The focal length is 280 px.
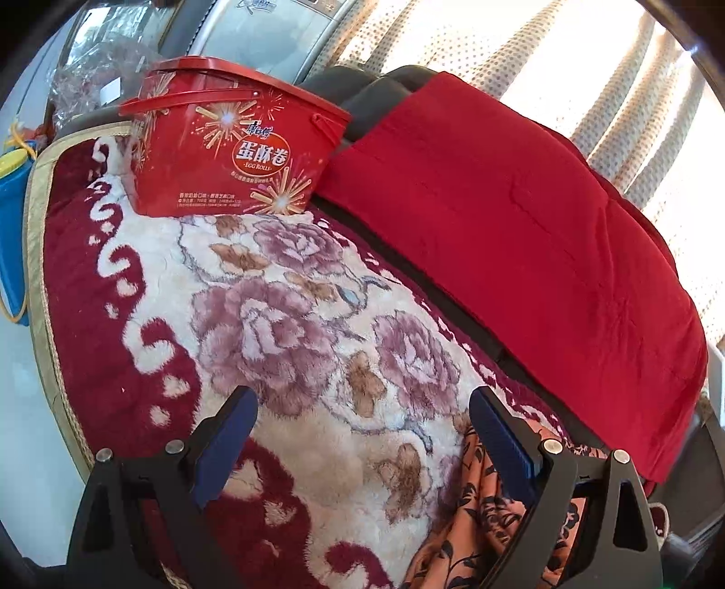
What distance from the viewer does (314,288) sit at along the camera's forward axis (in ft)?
0.97

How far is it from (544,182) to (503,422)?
586 mm

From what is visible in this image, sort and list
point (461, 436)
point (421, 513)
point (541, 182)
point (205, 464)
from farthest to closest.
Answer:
point (541, 182) → point (461, 436) → point (421, 513) → point (205, 464)

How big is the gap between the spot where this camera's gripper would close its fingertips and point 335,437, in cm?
8.5

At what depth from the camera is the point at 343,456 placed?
18.2cm

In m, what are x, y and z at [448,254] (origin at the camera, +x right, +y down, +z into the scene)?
(0.154, -0.098, 0.471)

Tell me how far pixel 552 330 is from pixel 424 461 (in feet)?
1.22

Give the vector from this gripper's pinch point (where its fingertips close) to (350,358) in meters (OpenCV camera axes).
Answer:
(-0.011, 0.009, 0.115)

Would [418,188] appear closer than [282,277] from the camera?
No

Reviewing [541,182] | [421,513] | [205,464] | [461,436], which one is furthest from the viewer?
[541,182]

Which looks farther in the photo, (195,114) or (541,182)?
(541,182)

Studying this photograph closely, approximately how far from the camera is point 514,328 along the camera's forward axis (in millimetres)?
440

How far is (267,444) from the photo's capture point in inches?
6.22

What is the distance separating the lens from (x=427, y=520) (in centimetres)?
18.1

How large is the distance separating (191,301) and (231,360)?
0.07 m

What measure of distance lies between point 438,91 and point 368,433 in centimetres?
74.0

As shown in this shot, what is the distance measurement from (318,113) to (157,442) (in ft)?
1.35

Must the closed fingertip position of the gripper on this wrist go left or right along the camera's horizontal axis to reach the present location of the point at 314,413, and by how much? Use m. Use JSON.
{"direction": "left", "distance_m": 0.035}

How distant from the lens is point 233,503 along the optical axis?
0.12 metres

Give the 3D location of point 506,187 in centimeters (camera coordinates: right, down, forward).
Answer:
(29.1, -24.5, 46.6)

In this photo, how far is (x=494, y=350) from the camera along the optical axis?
454mm

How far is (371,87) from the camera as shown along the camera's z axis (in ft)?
1.92

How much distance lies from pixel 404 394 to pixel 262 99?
36.6 centimetres

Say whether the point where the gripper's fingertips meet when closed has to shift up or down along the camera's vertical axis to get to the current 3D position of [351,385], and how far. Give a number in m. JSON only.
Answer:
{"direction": "down", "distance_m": 0.029}

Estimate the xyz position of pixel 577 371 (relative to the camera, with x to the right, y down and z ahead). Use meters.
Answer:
(0.413, 0.119, 0.404)

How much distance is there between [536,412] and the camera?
350mm

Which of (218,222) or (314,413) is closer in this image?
(314,413)
